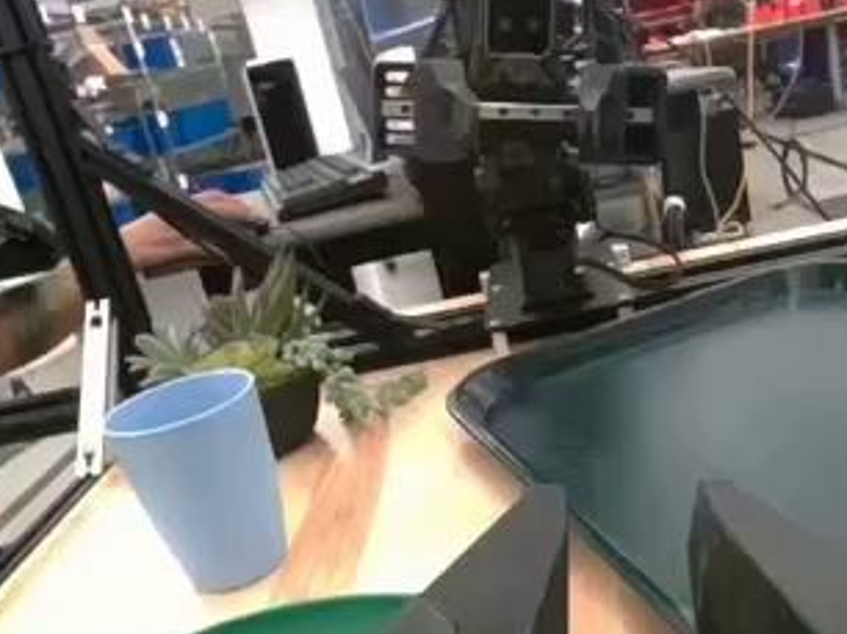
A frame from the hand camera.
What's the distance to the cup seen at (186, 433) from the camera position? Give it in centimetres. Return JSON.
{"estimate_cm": 43.6}
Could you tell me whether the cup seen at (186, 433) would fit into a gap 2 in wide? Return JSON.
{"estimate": false}
